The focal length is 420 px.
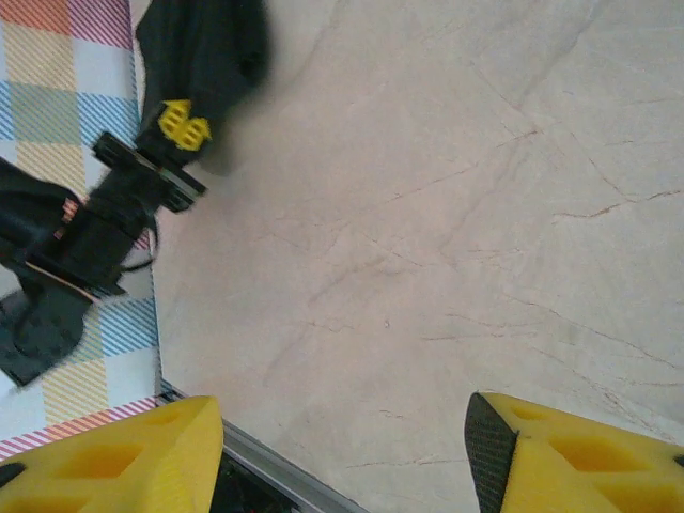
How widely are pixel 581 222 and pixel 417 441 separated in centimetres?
18.7

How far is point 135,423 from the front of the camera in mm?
76

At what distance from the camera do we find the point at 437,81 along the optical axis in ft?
0.855

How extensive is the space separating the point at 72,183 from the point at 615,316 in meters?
0.744

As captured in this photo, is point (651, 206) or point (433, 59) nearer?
point (651, 206)

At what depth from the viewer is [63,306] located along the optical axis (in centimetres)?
33.1

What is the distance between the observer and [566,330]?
217 millimetres

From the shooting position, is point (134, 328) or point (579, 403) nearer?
point (579, 403)

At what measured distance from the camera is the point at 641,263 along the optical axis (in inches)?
7.47

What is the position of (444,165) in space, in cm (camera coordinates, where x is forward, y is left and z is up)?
(26.3, -6.7, 5.8)

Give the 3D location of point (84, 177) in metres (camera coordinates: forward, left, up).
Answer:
(0.680, 0.411, 0.131)

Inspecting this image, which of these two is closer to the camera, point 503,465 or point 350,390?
point 503,465

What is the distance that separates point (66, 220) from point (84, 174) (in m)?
0.397

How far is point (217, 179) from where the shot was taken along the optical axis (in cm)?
49.0

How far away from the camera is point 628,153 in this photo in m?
0.190

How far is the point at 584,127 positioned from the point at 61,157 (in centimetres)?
72.7

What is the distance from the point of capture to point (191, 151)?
411mm
